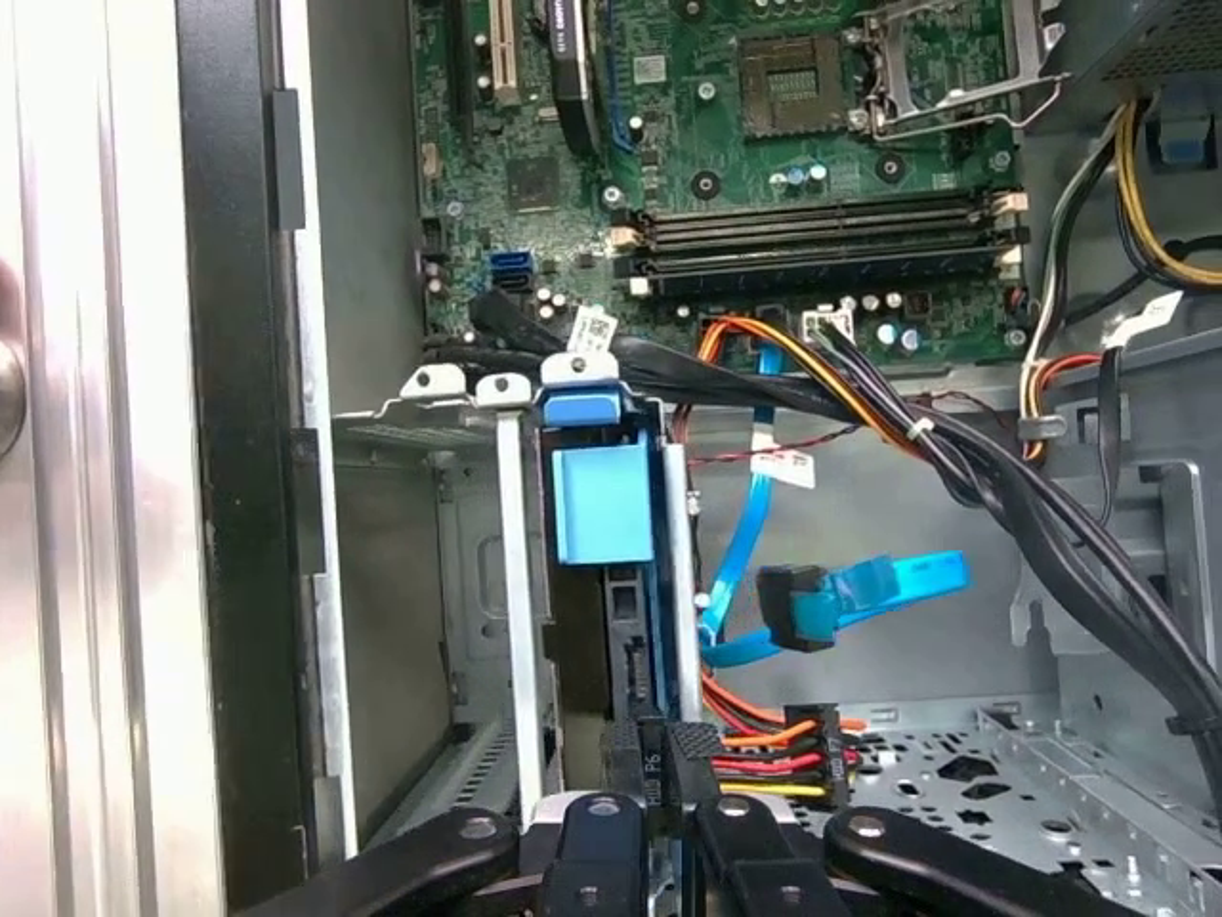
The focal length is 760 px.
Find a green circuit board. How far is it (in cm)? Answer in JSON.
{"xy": [506, 190], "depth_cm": 31.7}
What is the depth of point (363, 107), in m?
0.265
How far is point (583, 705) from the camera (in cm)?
17.6
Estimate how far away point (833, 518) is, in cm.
32.4
